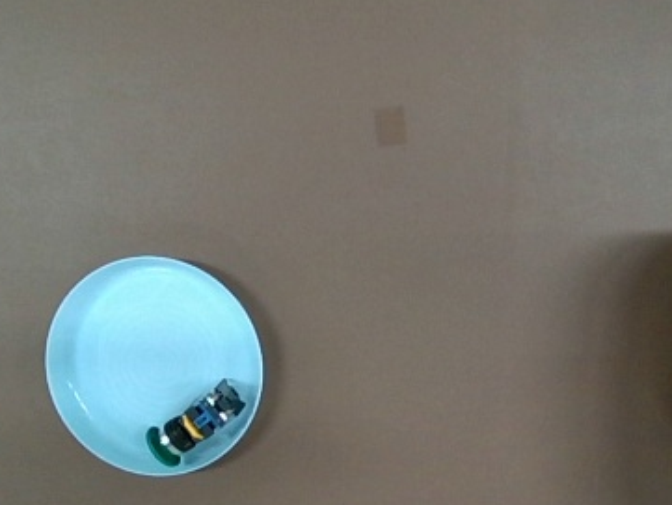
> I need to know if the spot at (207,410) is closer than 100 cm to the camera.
yes
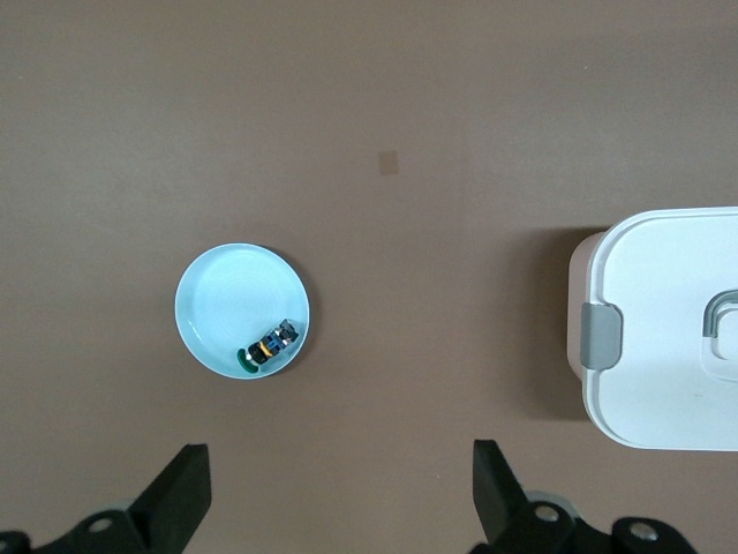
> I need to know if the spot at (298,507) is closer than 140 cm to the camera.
yes
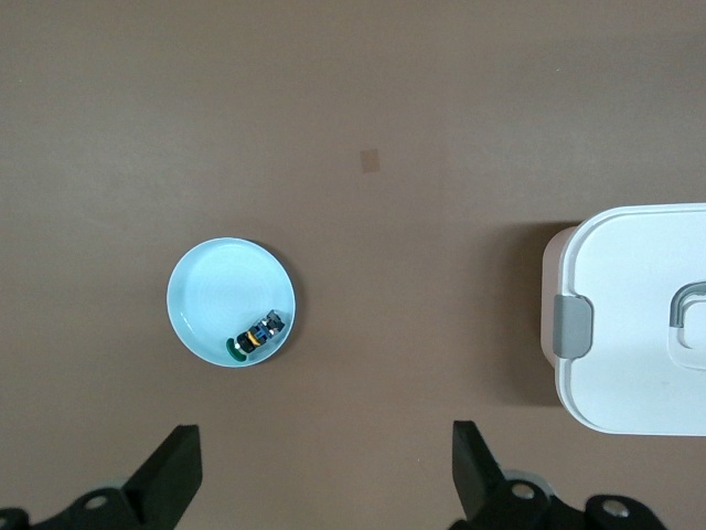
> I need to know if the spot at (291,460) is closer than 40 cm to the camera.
no
